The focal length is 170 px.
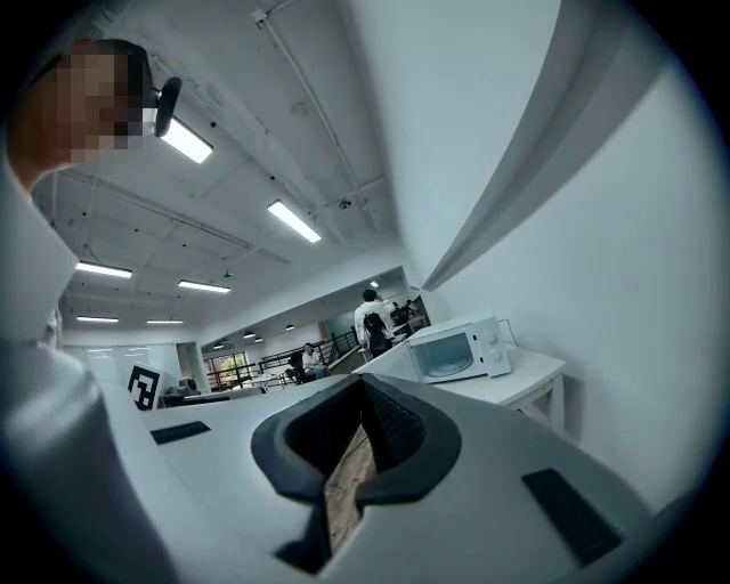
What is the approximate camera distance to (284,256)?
419.9cm

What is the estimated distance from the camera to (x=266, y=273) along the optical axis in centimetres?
455.3

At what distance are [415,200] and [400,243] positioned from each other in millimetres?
2420

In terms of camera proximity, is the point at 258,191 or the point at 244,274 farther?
the point at 244,274

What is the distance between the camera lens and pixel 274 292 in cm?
443.8

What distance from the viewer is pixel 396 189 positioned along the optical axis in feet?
6.572

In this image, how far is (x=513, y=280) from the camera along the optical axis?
0.753 metres

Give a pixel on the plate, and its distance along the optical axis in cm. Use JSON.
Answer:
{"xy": [449, 368], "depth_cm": 78.2}

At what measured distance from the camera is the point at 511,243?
0.675 meters

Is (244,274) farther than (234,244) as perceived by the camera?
Yes

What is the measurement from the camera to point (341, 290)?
4126 mm

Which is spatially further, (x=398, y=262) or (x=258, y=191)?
(x=398, y=262)

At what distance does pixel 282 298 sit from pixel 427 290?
3.674 m

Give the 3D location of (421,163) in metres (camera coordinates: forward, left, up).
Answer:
(0.951, -0.371, 0.839)

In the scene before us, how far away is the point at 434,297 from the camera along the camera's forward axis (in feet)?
10.917

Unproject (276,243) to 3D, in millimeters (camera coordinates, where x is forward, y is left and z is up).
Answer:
(3556, 2004, 1065)

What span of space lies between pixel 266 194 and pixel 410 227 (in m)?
2.225

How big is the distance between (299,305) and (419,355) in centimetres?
391.4
